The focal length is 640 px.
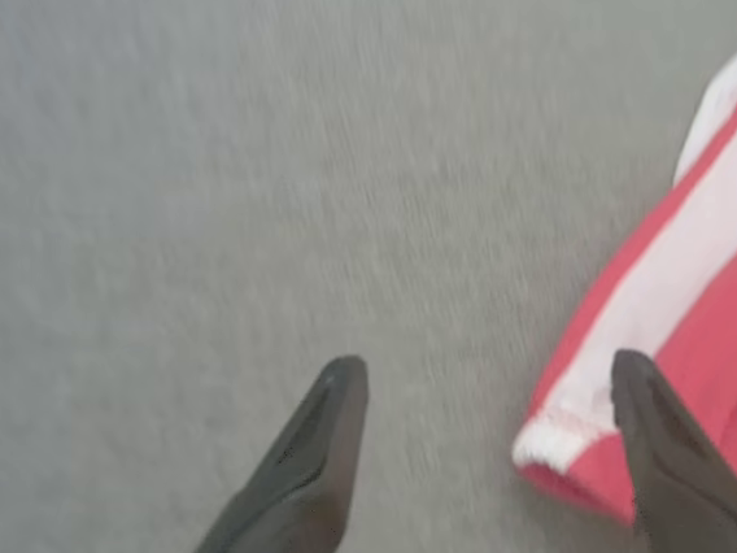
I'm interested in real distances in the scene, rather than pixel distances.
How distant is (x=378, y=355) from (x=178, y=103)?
0.337ft

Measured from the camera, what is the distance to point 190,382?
0.595ft

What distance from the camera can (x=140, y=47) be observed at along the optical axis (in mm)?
224

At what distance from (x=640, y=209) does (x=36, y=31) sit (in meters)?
0.215

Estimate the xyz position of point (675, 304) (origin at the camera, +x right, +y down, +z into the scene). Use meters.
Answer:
(0.103, 0.009, 0.199)

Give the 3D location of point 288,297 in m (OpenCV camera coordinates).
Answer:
(-0.023, 0.007, 0.196)

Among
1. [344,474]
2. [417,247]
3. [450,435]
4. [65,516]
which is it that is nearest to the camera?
[344,474]

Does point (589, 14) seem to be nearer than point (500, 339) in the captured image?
No

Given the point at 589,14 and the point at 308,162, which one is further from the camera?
the point at 589,14

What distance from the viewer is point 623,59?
277mm

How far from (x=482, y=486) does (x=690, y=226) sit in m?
0.123

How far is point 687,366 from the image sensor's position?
18.6cm

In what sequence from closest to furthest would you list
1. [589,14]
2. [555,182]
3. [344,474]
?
[344,474] < [555,182] < [589,14]

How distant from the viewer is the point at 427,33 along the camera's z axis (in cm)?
25.5

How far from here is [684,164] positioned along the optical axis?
0.252 meters

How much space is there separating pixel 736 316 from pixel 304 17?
18.8cm

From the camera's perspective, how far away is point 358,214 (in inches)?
8.34

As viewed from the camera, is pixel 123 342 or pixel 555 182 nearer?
pixel 123 342

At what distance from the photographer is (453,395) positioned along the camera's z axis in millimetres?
194

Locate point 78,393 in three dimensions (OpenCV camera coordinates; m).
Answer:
(-0.073, 0.031, 0.176)

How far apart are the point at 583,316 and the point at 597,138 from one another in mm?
89

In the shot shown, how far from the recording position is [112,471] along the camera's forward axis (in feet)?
0.556

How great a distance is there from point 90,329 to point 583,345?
141 millimetres
